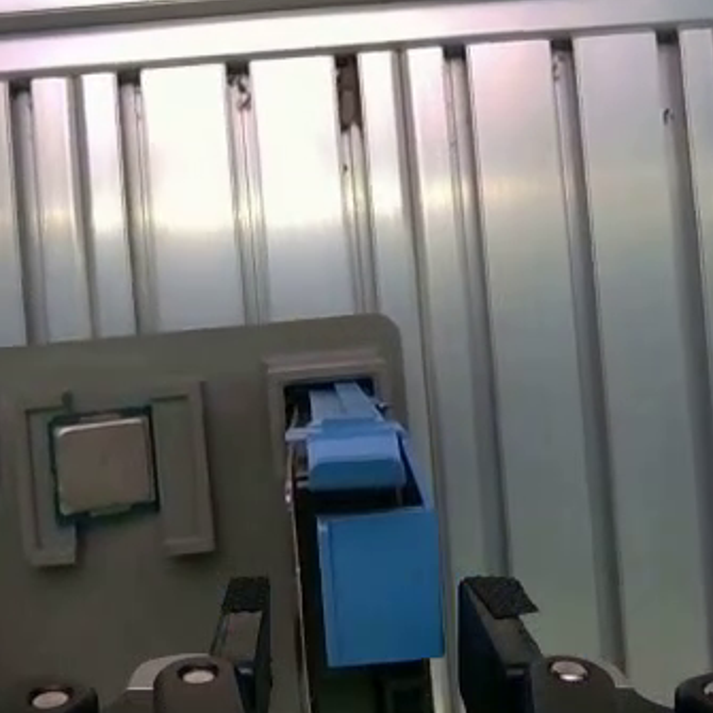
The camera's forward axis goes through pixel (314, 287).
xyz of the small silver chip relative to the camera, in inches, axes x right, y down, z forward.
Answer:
-2.8, 2.3, 11.3
